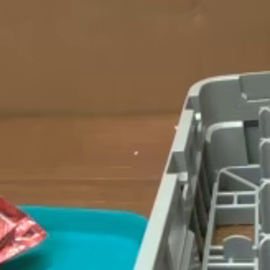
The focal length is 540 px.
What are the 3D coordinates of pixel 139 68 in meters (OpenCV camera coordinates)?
(0.006, -0.080, 0.646)

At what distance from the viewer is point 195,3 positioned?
1.923 feet

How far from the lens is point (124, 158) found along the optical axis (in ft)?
1.886

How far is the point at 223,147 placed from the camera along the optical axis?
0.464 m

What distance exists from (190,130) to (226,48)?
9.83 inches

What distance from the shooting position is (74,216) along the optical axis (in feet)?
1.508

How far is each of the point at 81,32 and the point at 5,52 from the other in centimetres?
11.3

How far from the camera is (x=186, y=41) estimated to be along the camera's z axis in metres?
0.610

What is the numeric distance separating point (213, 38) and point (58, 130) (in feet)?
0.735

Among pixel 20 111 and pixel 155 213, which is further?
pixel 20 111

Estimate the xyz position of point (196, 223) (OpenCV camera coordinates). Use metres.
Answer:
(0.042, 0.060, 0.360)

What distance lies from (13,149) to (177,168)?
1.133ft

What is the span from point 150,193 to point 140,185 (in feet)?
0.064

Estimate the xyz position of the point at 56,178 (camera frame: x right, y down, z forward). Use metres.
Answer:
(-0.079, 0.045, 0.562)

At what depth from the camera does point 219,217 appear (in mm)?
427

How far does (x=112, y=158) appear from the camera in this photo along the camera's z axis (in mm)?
580

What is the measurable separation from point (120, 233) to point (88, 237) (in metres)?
0.028

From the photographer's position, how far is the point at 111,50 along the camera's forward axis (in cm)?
64.6

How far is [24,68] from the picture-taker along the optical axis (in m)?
0.699
